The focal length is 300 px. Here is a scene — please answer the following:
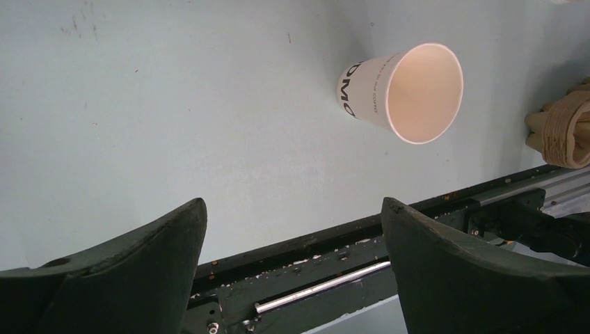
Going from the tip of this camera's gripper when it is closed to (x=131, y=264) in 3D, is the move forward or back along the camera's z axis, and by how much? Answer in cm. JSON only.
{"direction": "back", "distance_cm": 6.9}

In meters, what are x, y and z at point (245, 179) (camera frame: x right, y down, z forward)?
(-0.057, 0.012, 0.338)

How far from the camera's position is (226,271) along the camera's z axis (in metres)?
0.371

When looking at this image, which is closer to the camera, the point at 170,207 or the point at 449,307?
the point at 449,307

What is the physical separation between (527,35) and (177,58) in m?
0.499

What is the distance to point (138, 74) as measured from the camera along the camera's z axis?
0.271 m

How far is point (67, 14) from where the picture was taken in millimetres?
241

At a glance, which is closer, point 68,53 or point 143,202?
point 68,53

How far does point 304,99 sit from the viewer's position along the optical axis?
0.339 m

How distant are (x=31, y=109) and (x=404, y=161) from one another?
414 millimetres

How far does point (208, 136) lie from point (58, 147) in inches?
5.10

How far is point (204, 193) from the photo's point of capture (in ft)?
1.065

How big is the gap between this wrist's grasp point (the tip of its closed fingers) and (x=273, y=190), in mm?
208

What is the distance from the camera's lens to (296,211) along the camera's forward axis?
37.5cm

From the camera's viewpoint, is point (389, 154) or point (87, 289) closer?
point (87, 289)

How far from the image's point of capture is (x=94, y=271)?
66 millimetres

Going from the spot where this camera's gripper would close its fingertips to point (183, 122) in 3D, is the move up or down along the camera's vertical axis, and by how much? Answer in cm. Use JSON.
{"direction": "up", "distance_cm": 6.4}

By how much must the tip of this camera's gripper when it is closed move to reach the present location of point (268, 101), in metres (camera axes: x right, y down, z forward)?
(-0.029, -0.090, 0.174)

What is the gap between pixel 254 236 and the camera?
0.362 meters

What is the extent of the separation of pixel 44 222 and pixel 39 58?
14.6cm

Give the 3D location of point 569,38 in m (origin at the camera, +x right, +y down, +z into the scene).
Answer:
(0.443, -0.211, 0.483)

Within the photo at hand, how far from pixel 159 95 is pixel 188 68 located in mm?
37

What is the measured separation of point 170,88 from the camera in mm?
284

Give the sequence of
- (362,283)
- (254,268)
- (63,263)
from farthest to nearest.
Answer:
(362,283)
(254,268)
(63,263)

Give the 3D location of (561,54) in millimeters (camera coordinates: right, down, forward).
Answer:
(436, -187, 487)

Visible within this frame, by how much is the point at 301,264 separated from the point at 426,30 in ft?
1.123

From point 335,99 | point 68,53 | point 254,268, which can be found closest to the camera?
point 68,53
